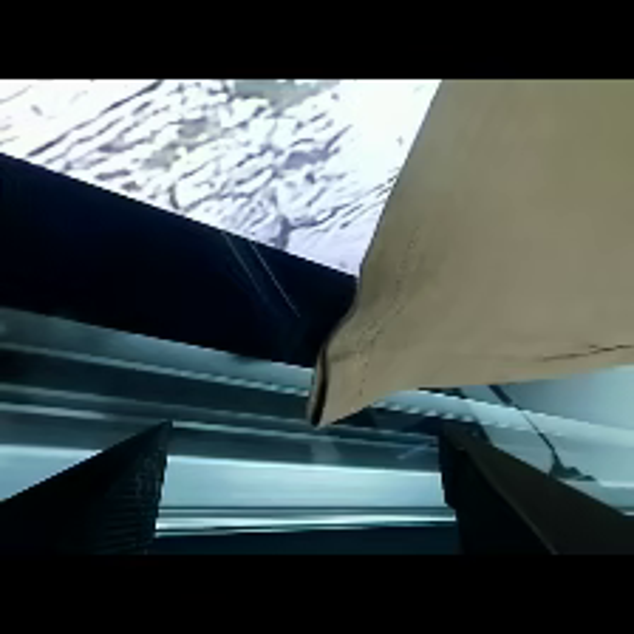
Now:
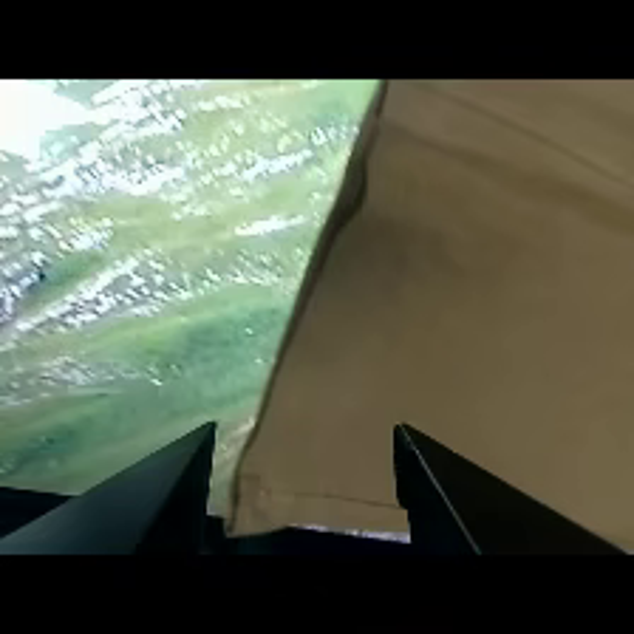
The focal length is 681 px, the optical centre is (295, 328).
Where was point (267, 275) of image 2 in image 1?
out of view
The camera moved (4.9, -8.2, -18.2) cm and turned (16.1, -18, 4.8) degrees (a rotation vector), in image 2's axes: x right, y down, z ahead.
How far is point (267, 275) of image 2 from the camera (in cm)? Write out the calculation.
Same point in image 1: out of view, so can't triangulate
Depth: about 29.6 cm
